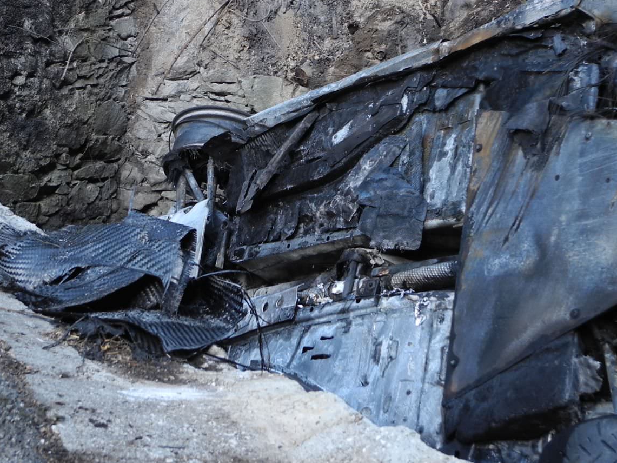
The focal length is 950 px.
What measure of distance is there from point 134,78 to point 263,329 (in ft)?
15.6

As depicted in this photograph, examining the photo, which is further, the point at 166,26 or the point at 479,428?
the point at 166,26

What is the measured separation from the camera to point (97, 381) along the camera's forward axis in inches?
174

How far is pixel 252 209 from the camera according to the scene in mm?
6834

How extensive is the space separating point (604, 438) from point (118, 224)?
3.79 m

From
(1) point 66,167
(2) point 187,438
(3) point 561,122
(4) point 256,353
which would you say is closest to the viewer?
(2) point 187,438

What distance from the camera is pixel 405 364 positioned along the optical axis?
4.93 metres

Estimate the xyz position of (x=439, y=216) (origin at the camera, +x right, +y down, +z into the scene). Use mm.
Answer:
(731, -85, 5314)

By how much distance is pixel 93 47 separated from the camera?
957cm

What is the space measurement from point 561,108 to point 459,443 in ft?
5.50

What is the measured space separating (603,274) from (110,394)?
218 centimetres

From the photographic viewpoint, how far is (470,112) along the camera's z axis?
17.8 feet

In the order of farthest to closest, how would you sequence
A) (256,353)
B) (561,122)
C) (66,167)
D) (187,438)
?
(66,167), (256,353), (561,122), (187,438)

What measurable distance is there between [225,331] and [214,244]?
147 centimetres

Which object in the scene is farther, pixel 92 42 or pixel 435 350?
pixel 92 42

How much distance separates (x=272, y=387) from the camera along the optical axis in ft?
15.0

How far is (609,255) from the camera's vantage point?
3.99 meters

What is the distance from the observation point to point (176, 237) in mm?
6067

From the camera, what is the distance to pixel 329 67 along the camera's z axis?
31.2ft

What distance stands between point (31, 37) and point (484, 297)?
6108 millimetres

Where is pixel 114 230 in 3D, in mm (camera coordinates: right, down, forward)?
(-1275, -7, 6239)

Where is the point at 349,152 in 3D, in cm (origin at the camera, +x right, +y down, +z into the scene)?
(27, -51, 611)

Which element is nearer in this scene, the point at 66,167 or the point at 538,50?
the point at 538,50
